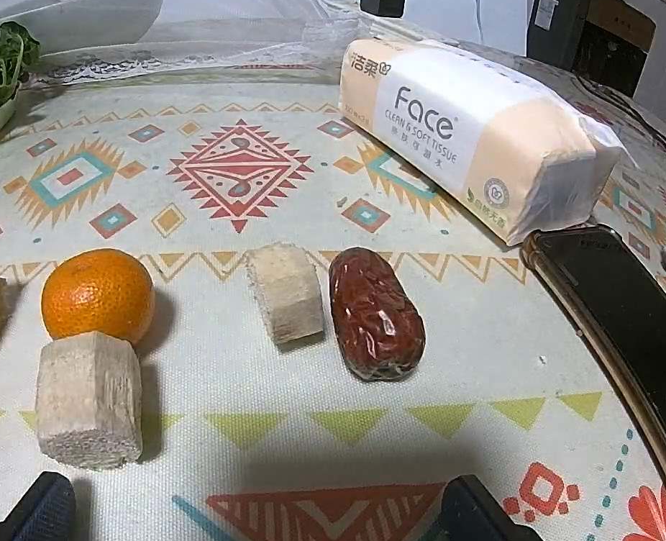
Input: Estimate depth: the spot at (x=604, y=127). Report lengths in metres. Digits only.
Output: 0.182
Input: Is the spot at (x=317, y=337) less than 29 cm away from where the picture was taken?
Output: Yes.
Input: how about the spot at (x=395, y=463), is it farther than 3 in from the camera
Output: Yes.
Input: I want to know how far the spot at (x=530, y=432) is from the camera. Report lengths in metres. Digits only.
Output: 0.130
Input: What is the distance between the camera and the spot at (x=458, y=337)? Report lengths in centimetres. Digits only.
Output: 15.5
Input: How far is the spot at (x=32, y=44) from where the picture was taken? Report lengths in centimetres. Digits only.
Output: 25.1
